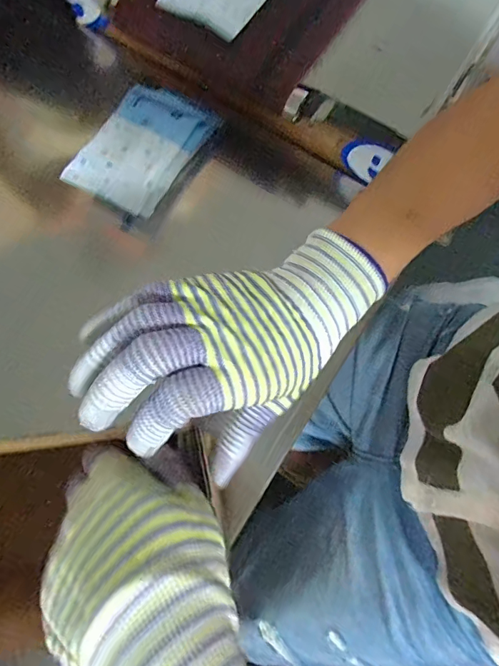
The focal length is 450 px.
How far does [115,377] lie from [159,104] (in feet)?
1.148

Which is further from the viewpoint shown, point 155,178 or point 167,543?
point 155,178

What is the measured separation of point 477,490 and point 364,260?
221 mm

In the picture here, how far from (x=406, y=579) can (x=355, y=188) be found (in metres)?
0.401

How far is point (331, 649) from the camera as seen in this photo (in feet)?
1.691

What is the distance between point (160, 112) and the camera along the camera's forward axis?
0.440m

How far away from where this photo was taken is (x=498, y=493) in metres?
0.347

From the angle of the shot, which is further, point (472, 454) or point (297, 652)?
point (297, 652)

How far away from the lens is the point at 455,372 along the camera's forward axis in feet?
1.412

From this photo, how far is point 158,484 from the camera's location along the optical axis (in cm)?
22.9

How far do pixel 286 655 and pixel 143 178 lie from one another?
559 millimetres

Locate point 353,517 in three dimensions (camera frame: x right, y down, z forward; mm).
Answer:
(114, 199, 505)

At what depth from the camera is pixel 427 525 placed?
0.424 metres

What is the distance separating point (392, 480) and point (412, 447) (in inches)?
2.21

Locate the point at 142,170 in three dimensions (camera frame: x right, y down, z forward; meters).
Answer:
(-0.103, -0.157, 0.426)

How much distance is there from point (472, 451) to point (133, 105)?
440mm

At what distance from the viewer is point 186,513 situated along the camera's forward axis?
0.216 metres

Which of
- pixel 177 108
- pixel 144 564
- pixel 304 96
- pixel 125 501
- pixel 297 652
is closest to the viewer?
pixel 144 564

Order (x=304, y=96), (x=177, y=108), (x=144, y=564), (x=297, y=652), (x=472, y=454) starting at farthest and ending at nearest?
1. (x=297, y=652)
2. (x=177, y=108)
3. (x=304, y=96)
4. (x=472, y=454)
5. (x=144, y=564)

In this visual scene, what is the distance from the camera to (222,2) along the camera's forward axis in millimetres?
399

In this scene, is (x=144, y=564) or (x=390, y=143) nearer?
(x=144, y=564)

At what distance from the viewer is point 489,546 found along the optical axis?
0.361m

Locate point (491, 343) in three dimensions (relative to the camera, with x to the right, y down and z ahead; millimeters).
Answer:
(236, 9, 438)
